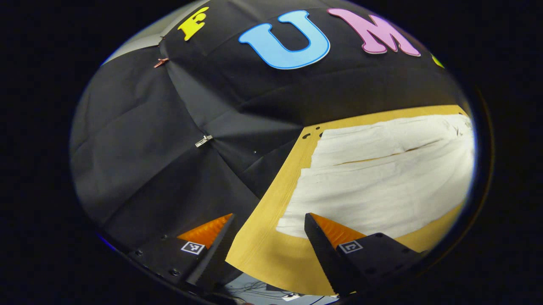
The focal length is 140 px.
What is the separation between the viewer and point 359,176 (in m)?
0.29

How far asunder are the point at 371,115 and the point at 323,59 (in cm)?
37.3

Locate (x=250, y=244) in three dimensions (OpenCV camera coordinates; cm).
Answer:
(-5.1, 24.8, 25.8)

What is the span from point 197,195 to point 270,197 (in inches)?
19.39

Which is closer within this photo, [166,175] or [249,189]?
[166,175]

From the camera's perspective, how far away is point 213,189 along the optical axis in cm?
70.4

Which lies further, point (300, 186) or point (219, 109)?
point (219, 109)

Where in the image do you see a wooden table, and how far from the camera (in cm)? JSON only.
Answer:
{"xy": [272, 250], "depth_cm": 22.5}

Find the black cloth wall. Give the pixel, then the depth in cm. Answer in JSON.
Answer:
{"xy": [169, 140], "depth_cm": 57.0}

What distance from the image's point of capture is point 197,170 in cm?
66.3

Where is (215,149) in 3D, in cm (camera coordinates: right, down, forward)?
(-32.0, -3.1, 72.8)

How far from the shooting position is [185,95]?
0.61 meters

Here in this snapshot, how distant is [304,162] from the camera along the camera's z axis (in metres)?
0.48

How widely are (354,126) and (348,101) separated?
0.450 feet

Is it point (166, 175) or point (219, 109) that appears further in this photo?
point (219, 109)

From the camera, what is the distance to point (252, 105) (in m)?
0.67

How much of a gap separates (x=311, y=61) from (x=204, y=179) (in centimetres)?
82.9

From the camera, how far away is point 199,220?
62.9 cm

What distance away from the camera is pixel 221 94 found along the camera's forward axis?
0.65 meters
